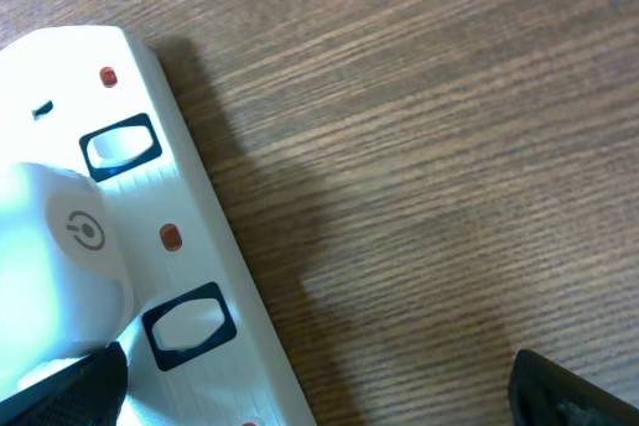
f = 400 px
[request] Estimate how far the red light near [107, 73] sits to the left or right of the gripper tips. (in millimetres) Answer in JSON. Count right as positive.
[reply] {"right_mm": -63}
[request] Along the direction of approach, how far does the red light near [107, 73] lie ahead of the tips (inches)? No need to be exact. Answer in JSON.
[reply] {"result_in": 2}
